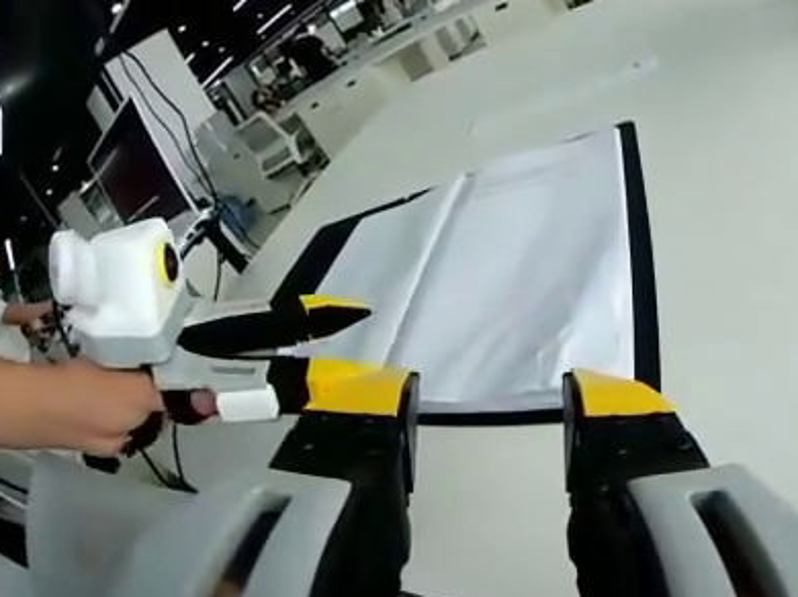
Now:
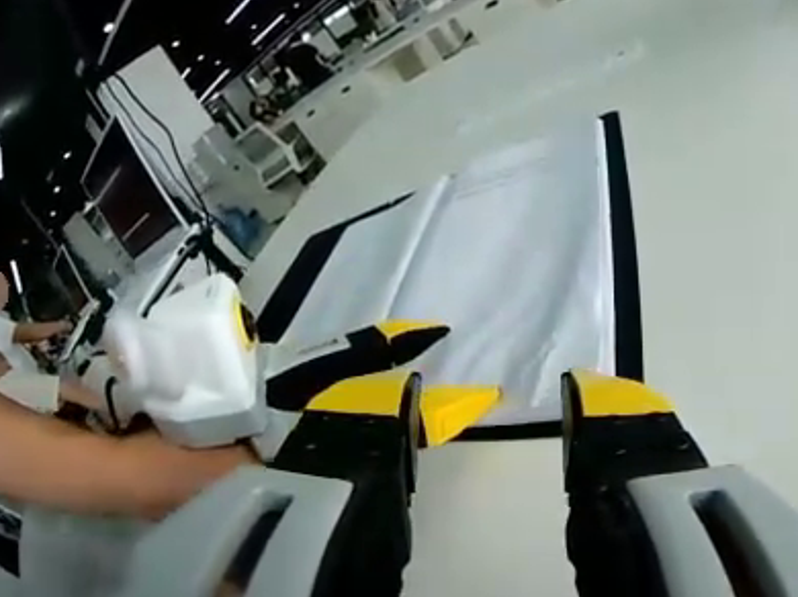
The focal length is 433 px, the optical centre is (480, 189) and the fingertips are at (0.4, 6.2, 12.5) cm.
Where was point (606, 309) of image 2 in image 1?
[625, 306]
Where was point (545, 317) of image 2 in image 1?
[561, 312]
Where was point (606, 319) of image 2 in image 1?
[625, 315]
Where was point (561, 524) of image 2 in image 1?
[563, 523]
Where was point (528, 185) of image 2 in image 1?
[546, 187]
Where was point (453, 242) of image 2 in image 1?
[471, 239]
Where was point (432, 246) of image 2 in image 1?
[450, 242]
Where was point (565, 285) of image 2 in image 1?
[582, 283]
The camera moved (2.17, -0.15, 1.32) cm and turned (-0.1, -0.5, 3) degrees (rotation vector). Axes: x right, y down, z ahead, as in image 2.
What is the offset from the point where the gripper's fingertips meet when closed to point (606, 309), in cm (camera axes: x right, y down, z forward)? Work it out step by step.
Match in image 1: (625, 306)
Lens distortion: too large to triangulate
Depth ≈ 23.1 cm
Right of the camera ≈ 7.1 cm
Down from the camera ≈ 6.8 cm
Offset = (right, down, depth) - fingertips = (7.1, 6.8, 23.1) - (0.4, 6.2, 12.5) = (6.7, 0.6, 10.6) cm
If I closed now, would that point be between the fingertips? no
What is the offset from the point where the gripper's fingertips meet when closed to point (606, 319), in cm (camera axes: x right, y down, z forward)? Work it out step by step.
Match in image 1: (625, 315)
Lens distortion: too large to triangulate
Depth ≈ 22.5 cm
Right of the camera ≈ 7.0 cm
Down from the camera ≈ 7.3 cm
Offset = (right, down, depth) - fingertips = (7.0, 7.3, 22.5) - (0.4, 6.2, 12.5) = (6.6, 1.1, 10.0) cm
If I closed now, would that point be between the fingertips? no
